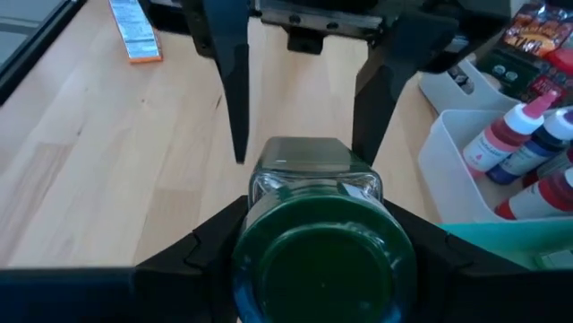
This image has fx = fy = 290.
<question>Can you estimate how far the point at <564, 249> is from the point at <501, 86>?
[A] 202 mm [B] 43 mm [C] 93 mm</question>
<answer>A</answer>
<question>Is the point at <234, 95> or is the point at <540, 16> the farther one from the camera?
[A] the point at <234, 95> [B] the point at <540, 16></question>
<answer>B</answer>
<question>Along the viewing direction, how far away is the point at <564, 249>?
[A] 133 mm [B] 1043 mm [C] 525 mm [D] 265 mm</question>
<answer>D</answer>
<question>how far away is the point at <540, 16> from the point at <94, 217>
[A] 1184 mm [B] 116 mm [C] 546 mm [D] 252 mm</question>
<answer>C</answer>
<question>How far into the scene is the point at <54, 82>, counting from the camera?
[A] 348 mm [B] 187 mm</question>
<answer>A</answer>
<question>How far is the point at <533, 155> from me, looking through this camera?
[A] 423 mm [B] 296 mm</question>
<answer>B</answer>
